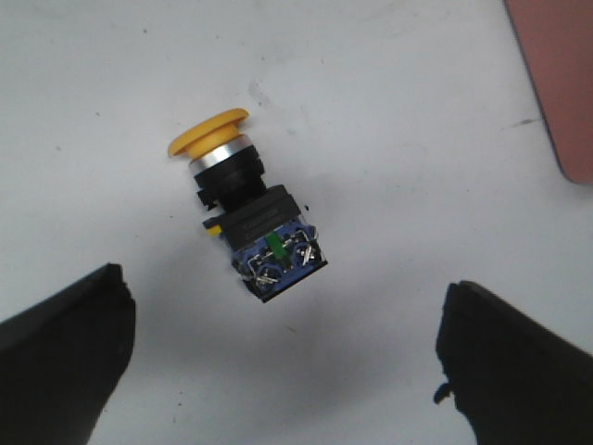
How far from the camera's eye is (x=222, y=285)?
204mm

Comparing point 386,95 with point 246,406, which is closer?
point 246,406

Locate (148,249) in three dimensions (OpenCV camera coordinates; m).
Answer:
(-0.065, 0.021, 0.198)

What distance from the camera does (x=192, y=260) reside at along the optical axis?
0.663 feet

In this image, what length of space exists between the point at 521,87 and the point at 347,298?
144mm

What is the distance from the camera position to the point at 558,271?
0.240 meters

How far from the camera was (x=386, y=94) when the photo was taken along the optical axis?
8.92 inches

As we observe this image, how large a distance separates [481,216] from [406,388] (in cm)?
9.3

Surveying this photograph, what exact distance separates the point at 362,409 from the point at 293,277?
0.079 m

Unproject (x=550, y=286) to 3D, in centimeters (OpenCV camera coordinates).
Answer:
(13.2, 4.4, 23.8)

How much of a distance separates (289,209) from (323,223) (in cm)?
3.5

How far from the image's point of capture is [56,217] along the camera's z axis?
19.2cm

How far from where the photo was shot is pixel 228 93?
21.1 cm

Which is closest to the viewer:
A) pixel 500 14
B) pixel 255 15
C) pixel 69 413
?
pixel 69 413

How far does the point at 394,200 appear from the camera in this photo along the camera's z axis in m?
0.224

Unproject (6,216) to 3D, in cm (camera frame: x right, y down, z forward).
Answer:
(-11.9, 0.6, 18.8)

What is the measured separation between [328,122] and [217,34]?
0.216 feet

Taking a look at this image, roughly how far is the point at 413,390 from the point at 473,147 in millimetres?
124

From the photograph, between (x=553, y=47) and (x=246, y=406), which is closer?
(x=246, y=406)

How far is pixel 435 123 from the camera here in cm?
23.1

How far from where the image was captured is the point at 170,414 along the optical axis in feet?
0.642

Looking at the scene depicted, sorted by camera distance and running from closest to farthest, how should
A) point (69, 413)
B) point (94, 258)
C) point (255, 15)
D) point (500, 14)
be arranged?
point (69, 413) < point (94, 258) < point (255, 15) < point (500, 14)

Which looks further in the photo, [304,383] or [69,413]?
[304,383]
